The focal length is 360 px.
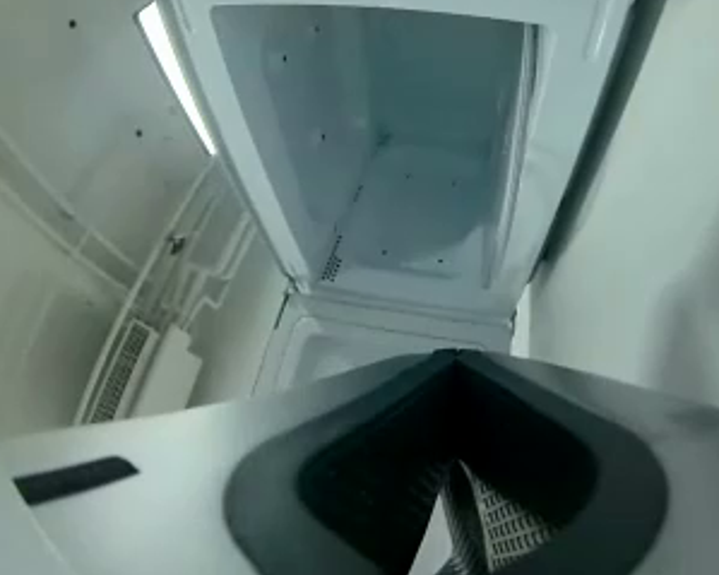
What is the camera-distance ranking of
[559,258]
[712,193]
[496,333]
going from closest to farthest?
[712,193] < [559,258] < [496,333]

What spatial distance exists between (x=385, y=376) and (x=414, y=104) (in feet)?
1.441

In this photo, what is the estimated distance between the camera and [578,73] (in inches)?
4.89

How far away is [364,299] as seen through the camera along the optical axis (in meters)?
0.386

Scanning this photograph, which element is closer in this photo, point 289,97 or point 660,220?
point 660,220

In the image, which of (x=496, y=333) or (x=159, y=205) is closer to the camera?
(x=496, y=333)

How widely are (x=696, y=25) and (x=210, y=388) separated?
3.404 m

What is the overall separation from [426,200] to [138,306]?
283.1cm

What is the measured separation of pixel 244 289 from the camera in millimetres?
3278

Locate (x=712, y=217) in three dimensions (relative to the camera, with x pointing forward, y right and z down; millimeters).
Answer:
(82, 114, -16)

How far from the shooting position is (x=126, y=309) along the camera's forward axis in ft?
8.345

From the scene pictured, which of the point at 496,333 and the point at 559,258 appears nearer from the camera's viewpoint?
the point at 559,258

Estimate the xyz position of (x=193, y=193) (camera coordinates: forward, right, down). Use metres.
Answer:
(2.898, -1.368, -0.695)

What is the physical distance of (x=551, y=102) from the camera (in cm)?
14.2

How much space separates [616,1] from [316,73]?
296mm

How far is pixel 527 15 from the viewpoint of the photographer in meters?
0.110

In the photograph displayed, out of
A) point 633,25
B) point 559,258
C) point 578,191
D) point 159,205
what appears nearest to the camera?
point 633,25

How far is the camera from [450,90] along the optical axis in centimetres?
40.6

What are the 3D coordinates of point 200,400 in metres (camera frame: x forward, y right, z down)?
(3.043, -1.286, 0.935)

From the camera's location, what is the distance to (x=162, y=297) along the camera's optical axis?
2.865 metres

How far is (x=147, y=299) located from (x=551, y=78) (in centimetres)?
310.6

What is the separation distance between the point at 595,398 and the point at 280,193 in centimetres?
26.3

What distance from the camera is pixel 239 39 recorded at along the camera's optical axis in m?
0.183
